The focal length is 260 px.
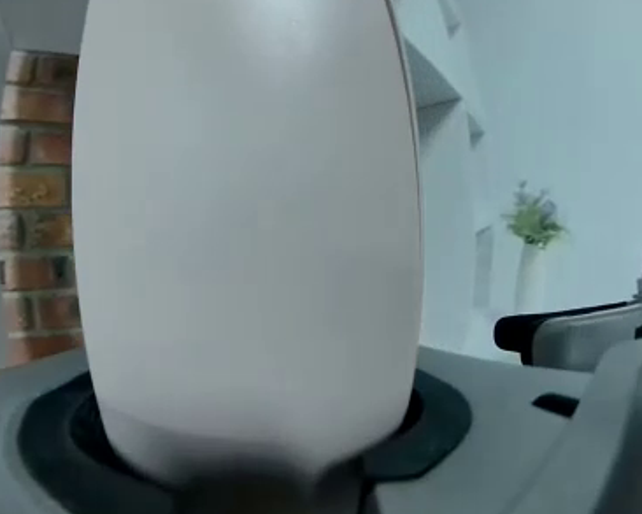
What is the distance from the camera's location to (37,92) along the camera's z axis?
0.174 metres

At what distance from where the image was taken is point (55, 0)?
0.276 feet

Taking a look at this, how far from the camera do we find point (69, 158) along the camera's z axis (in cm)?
23.3

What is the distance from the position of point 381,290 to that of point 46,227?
40.3 centimetres

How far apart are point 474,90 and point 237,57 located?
2.894 ft

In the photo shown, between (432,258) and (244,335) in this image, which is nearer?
(244,335)

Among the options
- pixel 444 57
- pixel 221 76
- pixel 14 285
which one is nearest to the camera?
pixel 221 76

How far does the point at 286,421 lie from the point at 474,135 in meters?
0.851

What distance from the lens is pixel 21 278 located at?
8.33 inches

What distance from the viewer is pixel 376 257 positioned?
0.199 ft

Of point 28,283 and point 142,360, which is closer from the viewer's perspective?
point 142,360

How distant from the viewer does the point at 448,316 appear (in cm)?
56.8

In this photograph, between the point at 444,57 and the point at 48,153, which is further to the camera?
the point at 444,57

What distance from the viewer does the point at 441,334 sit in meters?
0.581

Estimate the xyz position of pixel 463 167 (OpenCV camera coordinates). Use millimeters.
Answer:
(286, -160, 499)

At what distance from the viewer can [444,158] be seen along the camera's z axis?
519 mm

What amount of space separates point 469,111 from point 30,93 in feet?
2.595

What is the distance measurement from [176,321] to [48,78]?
0.433m

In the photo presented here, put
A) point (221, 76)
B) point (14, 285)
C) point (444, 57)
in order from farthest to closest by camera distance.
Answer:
point (444, 57)
point (14, 285)
point (221, 76)

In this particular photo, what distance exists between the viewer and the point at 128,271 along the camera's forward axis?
1.71 inches

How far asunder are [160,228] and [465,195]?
22.50 inches

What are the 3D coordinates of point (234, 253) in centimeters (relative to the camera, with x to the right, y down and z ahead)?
(-1.6, 0.0, 5.0)

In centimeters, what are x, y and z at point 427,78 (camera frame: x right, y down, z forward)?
(19.1, -27.8, 38.1)
